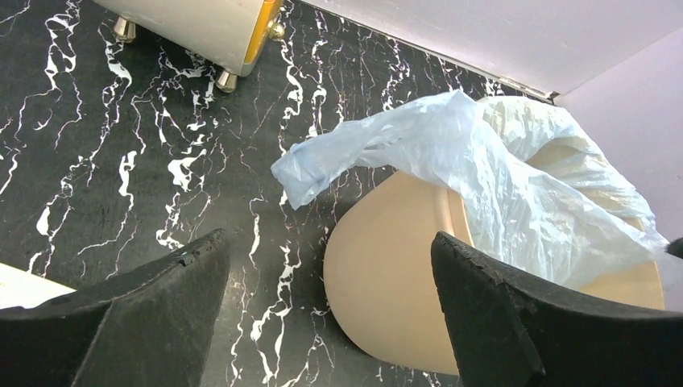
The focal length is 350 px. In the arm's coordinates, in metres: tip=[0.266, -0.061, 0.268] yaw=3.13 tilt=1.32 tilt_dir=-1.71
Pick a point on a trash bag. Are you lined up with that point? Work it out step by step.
Trash bag: at (560, 218)
Spot straight below the gripper: (215, 302)
Gap right in the picture ≈ 0.188 m
Gap up in the picture ≈ 0.042 m
Picture right, in the arm's axes = (cos(yaw), sin(yaw)) = (cos(3.13), sin(3.13)) = (-1.000, 0.012)
Picture up, in the arm's axes = (-sin(yaw), cos(yaw)) = (-0.012, -1.000)
Move = gap right × picture right + gap up × picture up = 0.188 × (-1.000, 0.012) + 0.042 × (-0.012, -1.000) = (-0.189, -0.040) m
New position = tip + move = (0.266, -0.061) + (-0.189, -0.040) = (0.077, -0.101) m
Length of the move = √((-0.189)² + (-0.040)²) = 0.193 m
Lined up (within 0.02 m)? 0.193 ≥ 0.02, so no
